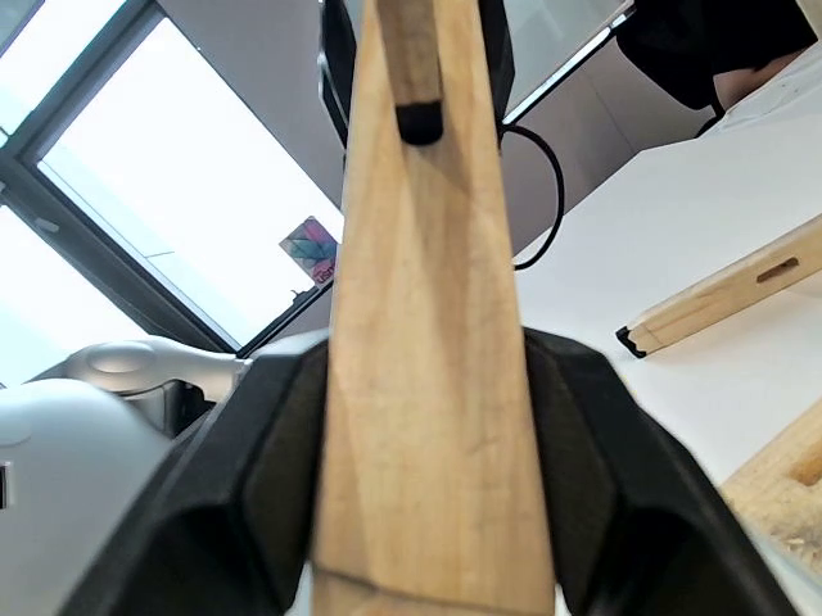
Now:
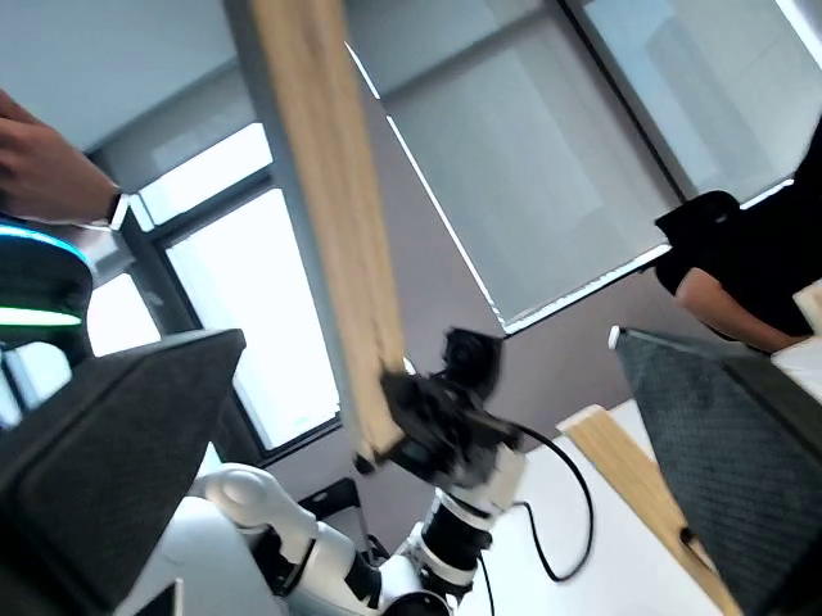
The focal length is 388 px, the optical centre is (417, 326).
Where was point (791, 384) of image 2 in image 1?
on the gripper
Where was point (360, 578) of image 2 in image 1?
moved
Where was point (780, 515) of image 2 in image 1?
on the gripper
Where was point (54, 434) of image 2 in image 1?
on the gripper
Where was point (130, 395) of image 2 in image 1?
on the gripper
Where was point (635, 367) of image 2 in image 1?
on the gripper
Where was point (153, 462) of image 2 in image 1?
on the gripper
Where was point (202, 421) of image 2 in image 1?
on the gripper
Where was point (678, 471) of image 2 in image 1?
on the gripper
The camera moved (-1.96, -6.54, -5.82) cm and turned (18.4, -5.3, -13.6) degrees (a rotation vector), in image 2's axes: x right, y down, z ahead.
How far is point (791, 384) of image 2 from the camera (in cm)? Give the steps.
In image 1: it moves with the camera, so can't triangulate
Estimated depth ~ 6.5 cm
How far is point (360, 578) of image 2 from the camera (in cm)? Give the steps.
In image 1: it moved, so can't triangulate
Estimated depth ~ 33.0 cm
